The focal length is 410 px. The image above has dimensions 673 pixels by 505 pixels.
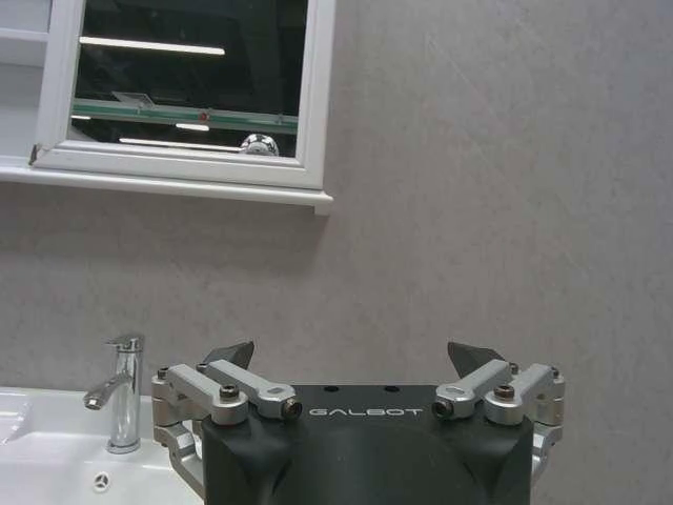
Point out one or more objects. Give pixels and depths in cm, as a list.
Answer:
- tap [122, 392]: 65.6 cm

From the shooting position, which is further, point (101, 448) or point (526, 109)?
point (526, 109)

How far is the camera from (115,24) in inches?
27.34

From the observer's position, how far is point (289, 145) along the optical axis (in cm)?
70.3

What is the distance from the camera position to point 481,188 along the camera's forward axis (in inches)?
31.21

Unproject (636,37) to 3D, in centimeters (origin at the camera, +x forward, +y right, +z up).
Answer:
(82.8, 62.5, 44.6)

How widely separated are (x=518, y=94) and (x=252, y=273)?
632 millimetres

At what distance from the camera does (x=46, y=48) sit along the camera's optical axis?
71.0 cm

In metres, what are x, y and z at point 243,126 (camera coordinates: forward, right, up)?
(0.707, -0.151, 0.223)

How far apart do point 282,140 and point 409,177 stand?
254mm

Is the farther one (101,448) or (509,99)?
(509,99)

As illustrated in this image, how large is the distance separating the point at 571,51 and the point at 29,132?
3.531 feet

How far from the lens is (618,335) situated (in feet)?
2.573

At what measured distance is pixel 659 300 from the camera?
79.2cm

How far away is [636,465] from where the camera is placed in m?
0.768

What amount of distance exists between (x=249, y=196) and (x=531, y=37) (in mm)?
657

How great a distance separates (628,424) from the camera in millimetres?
773
